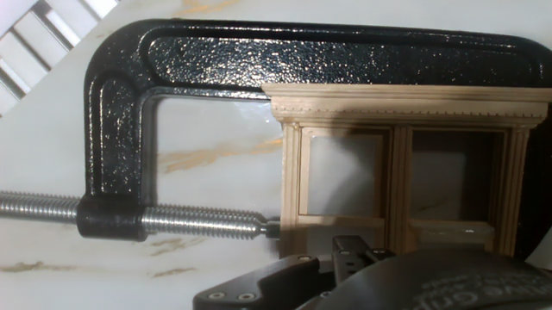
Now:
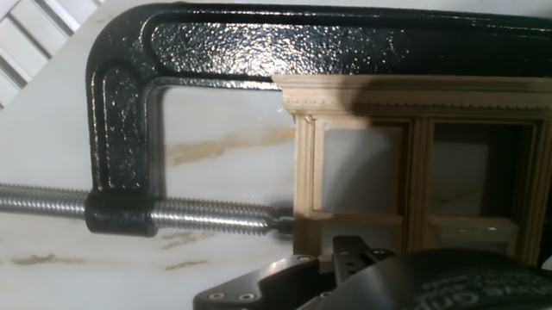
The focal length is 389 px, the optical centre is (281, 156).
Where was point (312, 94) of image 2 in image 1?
[299, 102]
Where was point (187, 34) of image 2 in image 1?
[182, 48]
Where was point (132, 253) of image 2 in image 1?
[121, 260]
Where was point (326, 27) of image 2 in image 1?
[312, 43]
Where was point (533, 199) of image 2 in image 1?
[506, 202]
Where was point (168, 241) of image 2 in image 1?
[157, 248]
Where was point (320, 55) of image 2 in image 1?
[307, 68]
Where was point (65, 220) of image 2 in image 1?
[57, 224]
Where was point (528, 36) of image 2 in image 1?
[496, 52]
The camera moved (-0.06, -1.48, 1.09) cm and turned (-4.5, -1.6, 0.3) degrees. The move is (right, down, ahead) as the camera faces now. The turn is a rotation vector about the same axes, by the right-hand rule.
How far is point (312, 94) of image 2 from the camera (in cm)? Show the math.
Same point in image 1: (299, 102)
Lens distortion: small
With the camera's turn undone = (299, 102) rotated by (4.5, 1.6, -0.3) degrees = (310, 70)
Shift in y = 70 - 94 = -24 px
Pixels from centre = 70 - 156 = -86 px
Depth = (focal length * move down - pixels from centre * move ahead) / shift = (389 * (-1.48) - (-86) * 1.09) / (-24) = (-575.72 - (-93.74)) / (-24) = -481.98 / (-24) = 20.1 cm
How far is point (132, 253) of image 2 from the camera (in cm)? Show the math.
Same point in image 1: (121, 260)
Lens distortion: small
With the camera's turn undone = (121, 260) rotated by (4.5, 1.6, -0.3) degrees = (137, 228)
Shift in y = 228 - 253 = -25 px
Pixels from centre = 228 - 156 = 72 px
Depth = (focal length * move down - pixels from centre * move ahead) / shift = (389 * (-1.48) - 72 * 1.09) / (-25) = (-575.72 - 78.48) / (-25) = -654.2 / (-25) = 26.2 cm
